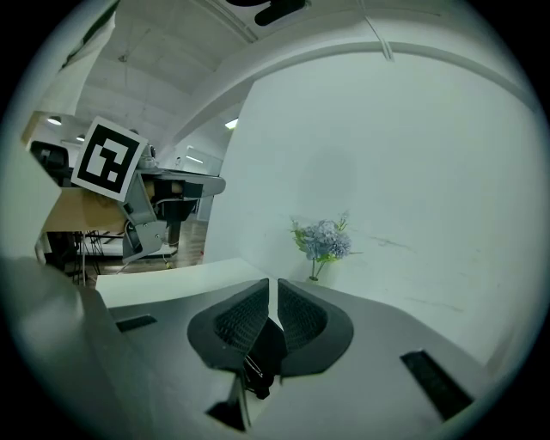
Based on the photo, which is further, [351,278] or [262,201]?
[262,201]

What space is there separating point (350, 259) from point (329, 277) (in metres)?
0.09

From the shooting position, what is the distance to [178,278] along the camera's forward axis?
343 millimetres

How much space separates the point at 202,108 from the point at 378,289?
2269mm

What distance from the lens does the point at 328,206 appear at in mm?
418

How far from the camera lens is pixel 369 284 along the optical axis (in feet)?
1.05

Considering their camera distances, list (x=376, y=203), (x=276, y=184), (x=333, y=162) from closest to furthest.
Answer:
(x=376, y=203), (x=333, y=162), (x=276, y=184)

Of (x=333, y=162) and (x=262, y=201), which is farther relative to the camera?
(x=262, y=201)

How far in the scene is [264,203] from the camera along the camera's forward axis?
0.58 metres

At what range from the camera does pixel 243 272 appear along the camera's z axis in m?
0.52

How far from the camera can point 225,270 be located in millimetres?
495

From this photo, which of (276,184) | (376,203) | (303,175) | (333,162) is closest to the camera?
(376,203)

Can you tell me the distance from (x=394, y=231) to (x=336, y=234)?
0.23 meters

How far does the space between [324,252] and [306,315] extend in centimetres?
19.0

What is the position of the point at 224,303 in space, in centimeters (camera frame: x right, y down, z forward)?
(-3.1, 5.2, 6.8)

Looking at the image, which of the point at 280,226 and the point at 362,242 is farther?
the point at 280,226

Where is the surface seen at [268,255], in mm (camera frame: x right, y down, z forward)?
(-28, 160, 537)

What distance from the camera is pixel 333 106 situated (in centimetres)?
42.5

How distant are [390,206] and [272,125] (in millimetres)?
643

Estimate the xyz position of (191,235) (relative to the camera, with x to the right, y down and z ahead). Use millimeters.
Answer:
(-1796, 384, 2485)

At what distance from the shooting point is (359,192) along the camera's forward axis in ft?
1.20

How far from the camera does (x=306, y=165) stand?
478 mm

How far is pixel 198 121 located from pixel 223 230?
1961 millimetres
